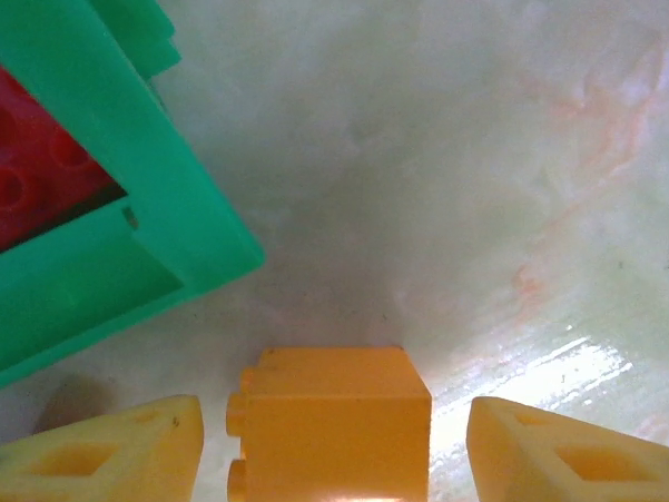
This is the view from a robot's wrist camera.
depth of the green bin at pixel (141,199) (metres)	0.063
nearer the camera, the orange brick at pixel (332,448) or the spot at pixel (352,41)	orange brick at pixel (332,448)
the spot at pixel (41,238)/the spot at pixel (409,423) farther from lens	spot at pixel (409,423)
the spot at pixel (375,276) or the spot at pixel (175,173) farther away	spot at pixel (375,276)
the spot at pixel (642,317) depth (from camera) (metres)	0.122
